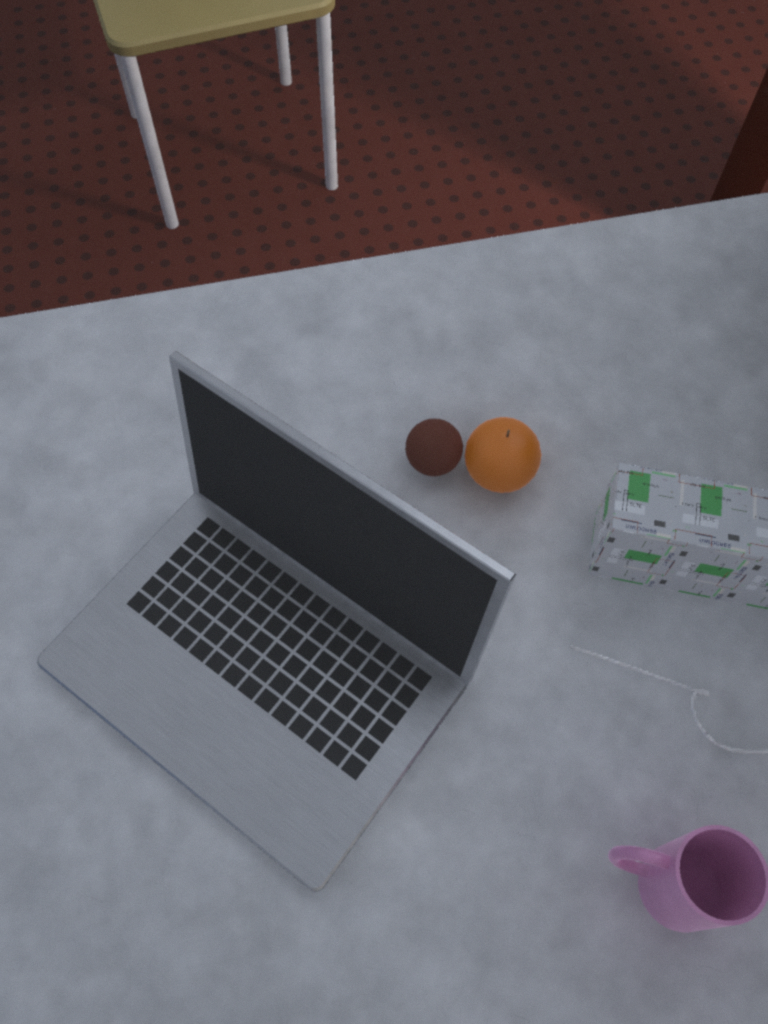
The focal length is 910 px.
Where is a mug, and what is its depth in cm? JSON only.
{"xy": [706, 876], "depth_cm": 73.8}
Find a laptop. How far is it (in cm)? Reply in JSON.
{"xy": [282, 633], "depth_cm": 82.1}
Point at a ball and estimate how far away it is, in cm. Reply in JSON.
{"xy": [434, 447], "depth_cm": 86.4}
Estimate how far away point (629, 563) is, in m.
0.82
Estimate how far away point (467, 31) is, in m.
2.40
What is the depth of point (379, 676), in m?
0.80
